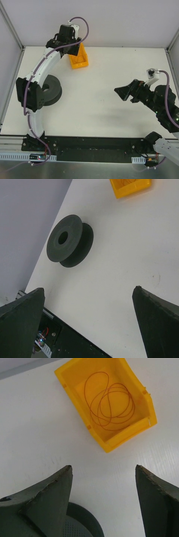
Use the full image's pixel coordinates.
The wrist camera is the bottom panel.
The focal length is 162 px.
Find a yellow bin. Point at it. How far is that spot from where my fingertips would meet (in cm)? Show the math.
Where the fingertips would meet: at (103, 470), depth: about 14.9 cm
Yellow bin: at (140, 428), depth: about 32.1 cm
Ahead = object depth - fingertip depth = 32.1 - 14.9 = 17.2 cm
Right of the fingertips: about 7.1 cm
Down from the fingertips: about -6.1 cm
Total distance = sqrt(ahead^2 + right^2 + down^2) = sqrt(17.2^2 + 7.1^2 + (-6.1)^2) = 19.6 cm
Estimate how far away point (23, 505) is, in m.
0.06
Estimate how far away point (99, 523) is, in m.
0.37
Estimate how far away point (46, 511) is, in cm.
8.5
